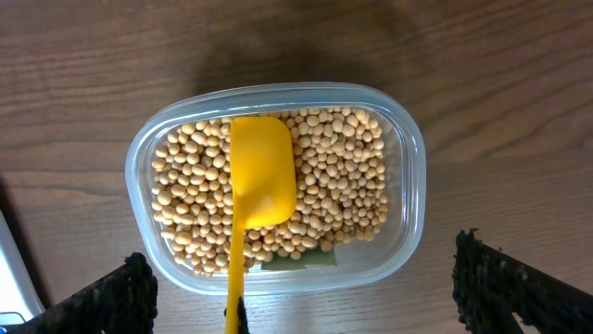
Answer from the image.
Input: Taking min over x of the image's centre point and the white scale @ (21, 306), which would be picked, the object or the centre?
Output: the object
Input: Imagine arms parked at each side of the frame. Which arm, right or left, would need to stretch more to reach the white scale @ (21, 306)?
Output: right
